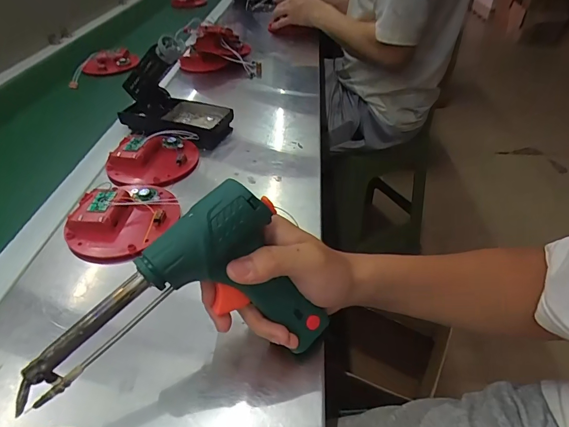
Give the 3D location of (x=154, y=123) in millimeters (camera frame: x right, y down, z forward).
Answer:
(-213, -148, 628)

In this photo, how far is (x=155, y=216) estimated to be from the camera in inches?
16.54

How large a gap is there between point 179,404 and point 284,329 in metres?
0.169

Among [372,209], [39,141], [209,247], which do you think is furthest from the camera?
[372,209]

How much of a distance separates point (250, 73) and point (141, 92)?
28.0cm

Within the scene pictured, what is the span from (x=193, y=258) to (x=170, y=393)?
207 millimetres

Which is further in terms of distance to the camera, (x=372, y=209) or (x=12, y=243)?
(x=372, y=209)

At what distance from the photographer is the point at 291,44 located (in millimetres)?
1047

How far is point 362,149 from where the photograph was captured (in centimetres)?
105.4

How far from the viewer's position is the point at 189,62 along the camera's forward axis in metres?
0.892

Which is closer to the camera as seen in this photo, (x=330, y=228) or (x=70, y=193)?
(x=70, y=193)

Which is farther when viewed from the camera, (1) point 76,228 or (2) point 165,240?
(1) point 76,228

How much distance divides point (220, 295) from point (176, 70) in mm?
726

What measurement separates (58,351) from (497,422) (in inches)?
15.13

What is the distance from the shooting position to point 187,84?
861mm

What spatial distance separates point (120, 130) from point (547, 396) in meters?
0.664

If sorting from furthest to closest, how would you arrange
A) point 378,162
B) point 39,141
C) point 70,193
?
point 378,162, point 39,141, point 70,193

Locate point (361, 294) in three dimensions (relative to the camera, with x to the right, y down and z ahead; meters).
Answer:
(0.065, 0.068, 0.322)

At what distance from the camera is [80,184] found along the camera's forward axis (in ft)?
1.675

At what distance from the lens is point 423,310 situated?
0.356 metres

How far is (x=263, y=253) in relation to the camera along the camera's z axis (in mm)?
260

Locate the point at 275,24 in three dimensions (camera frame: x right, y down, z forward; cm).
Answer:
(-2.8, -57.0, 114.8)

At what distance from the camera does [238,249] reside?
0.253 m
